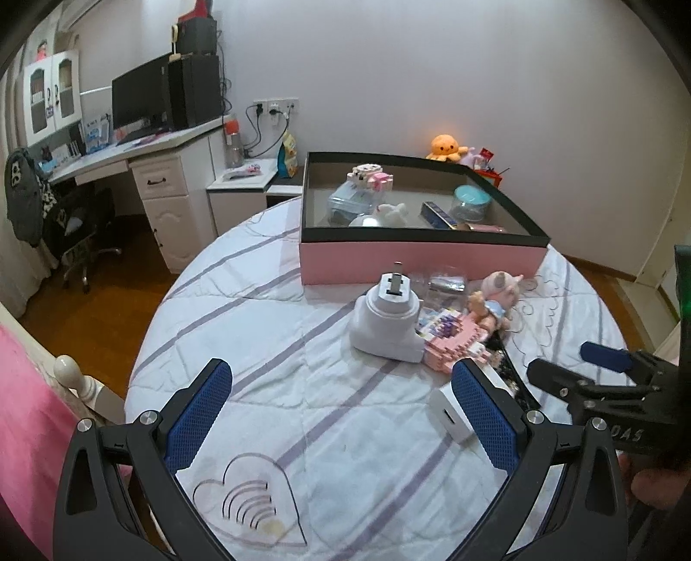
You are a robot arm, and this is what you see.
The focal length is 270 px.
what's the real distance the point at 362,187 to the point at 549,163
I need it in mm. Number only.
1597
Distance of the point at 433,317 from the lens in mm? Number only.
198
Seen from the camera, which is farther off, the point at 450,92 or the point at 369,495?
point at 450,92
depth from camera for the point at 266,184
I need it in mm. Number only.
1084
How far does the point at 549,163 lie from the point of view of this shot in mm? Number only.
1107
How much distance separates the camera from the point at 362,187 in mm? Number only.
310
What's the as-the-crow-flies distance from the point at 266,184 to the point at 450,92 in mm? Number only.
1021
